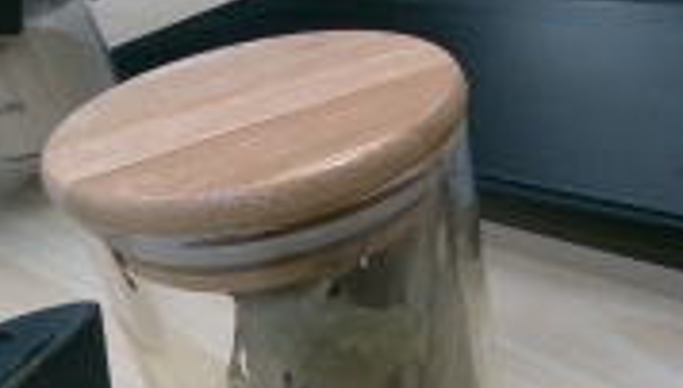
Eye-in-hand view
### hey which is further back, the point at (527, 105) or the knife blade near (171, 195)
can't see any knife blade

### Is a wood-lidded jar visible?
yes

